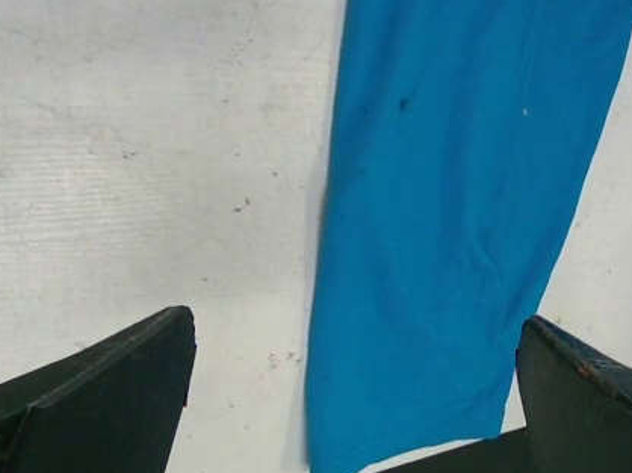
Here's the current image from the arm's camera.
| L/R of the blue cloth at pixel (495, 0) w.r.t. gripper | right |
